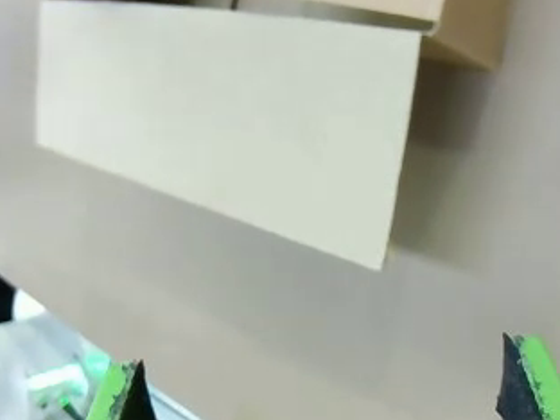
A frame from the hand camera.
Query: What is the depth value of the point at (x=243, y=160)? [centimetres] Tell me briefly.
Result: 37.6 centimeters.
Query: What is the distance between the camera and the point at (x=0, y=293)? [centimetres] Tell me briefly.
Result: Roughly 206.3 centimeters from the viewpoint.
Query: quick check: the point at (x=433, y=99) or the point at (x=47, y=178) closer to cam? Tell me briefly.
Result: Looks like the point at (x=433, y=99).
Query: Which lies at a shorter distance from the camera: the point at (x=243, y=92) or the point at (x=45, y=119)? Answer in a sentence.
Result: The point at (x=243, y=92) is nearer.
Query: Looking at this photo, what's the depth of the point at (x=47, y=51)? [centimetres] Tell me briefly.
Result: Maybe 49.6 centimeters.
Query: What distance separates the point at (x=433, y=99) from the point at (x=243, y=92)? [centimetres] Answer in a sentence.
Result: They're about 12.5 centimeters apart.
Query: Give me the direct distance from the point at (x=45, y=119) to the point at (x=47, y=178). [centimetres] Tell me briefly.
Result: Around 17.9 centimeters, point to point.
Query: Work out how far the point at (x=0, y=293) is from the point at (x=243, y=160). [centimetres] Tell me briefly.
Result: 194.8 centimeters
